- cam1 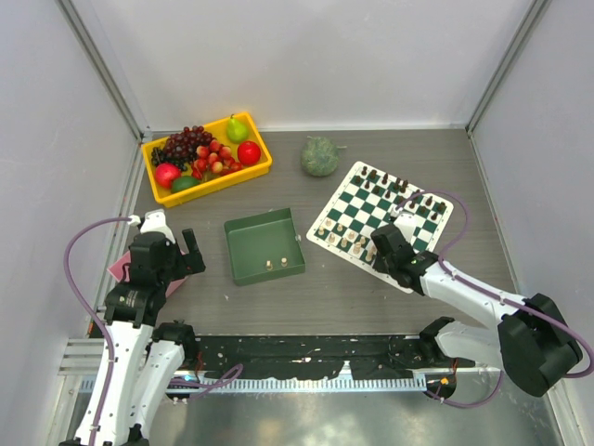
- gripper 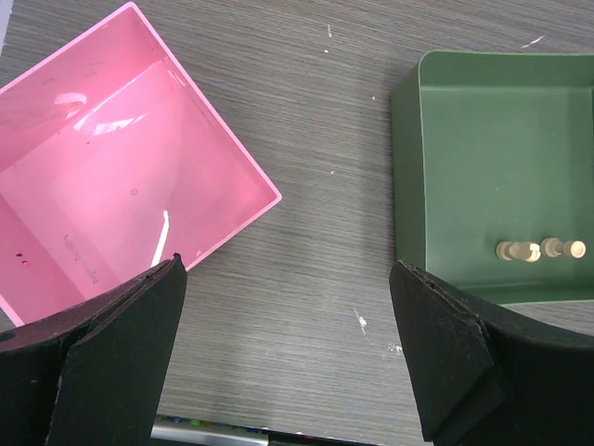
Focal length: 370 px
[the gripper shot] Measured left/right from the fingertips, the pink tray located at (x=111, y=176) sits 13.9 cm left.
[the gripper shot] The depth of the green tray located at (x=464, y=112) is 31.3 cm.
